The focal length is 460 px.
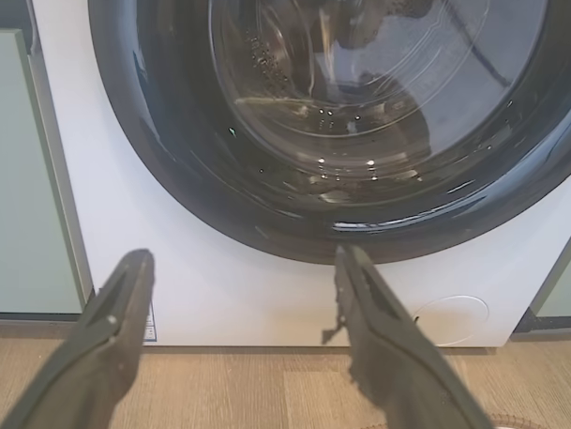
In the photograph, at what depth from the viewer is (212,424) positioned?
608 mm

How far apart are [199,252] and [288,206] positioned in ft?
0.452

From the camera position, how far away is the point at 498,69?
1.462ft

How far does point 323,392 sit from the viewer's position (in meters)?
0.662

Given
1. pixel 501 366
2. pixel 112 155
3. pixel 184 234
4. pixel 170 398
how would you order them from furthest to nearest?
pixel 501 366 > pixel 170 398 > pixel 184 234 > pixel 112 155

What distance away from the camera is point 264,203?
48.4 cm

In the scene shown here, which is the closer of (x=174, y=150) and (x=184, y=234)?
(x=174, y=150)

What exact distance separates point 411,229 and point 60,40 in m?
0.394

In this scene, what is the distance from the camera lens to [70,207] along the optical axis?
1.685 feet

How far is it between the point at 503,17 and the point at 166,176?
1.138 ft

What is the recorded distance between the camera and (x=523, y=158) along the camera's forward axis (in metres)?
0.469

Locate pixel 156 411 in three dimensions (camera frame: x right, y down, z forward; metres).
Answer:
(-0.175, 0.267, 0.618)

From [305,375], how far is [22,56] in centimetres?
54.3

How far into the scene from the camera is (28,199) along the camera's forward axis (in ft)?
1.646

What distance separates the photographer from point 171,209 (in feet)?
1.683

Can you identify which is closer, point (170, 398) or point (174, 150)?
point (174, 150)

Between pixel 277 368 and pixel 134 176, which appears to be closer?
pixel 134 176

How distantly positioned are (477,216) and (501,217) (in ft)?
0.082

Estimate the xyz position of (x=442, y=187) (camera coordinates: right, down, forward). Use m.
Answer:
(0.163, -0.029, 0.490)

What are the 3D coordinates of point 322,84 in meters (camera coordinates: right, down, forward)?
(0.037, -0.131, 0.464)

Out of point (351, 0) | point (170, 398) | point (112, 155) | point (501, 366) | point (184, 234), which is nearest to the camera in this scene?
point (351, 0)

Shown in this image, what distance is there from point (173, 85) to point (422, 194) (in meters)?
0.276

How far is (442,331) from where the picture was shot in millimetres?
689
